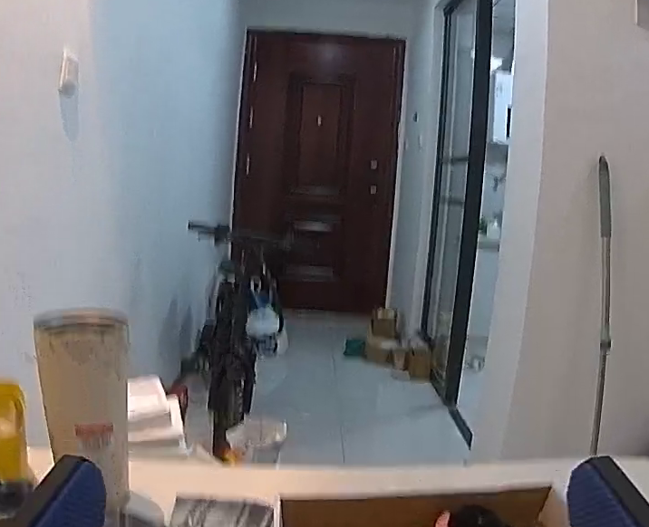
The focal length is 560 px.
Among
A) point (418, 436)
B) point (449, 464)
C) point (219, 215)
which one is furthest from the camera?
point (219, 215)

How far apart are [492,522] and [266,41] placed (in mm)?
4155

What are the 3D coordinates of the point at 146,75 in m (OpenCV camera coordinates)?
(-0.630, -0.671, 1.829)

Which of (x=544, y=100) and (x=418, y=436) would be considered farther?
(x=418, y=436)

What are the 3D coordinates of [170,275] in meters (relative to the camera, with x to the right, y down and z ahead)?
(-0.698, 0.051, 2.469)

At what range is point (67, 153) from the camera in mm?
1277

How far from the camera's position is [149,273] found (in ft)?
6.960

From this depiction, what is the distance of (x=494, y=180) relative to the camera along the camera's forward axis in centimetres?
254.6

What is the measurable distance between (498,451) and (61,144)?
1.544 metres

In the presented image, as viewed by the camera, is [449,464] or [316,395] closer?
[449,464]

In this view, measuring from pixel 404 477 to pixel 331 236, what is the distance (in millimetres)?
3715

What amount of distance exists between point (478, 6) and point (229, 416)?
7.171 ft

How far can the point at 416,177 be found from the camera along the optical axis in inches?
143.82

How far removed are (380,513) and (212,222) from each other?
311.0 centimetres

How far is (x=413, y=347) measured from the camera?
3128 millimetres

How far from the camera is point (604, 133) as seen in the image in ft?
4.847

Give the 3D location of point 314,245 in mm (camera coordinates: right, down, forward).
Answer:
(-72, -134, 4236)

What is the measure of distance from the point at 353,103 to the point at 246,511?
3.934 meters

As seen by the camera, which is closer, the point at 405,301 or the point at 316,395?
the point at 316,395

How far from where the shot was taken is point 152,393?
1.409m

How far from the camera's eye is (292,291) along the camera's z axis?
4.264 metres

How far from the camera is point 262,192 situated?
13.712ft

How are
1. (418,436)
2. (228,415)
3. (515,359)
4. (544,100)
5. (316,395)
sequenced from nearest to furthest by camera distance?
(544,100)
(515,359)
(228,415)
(418,436)
(316,395)
